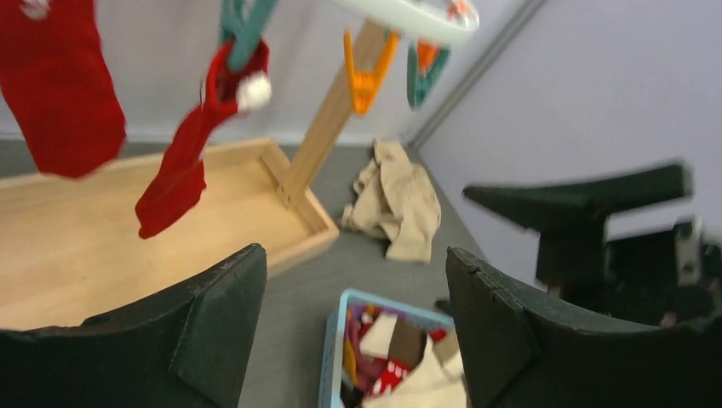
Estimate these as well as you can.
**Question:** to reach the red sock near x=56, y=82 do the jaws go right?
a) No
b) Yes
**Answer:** a

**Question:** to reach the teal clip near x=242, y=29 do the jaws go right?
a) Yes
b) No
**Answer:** b

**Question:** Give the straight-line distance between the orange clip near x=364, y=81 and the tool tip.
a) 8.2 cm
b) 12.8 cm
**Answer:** b

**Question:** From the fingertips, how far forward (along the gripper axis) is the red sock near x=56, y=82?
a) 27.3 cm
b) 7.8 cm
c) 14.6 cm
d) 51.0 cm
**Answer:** c

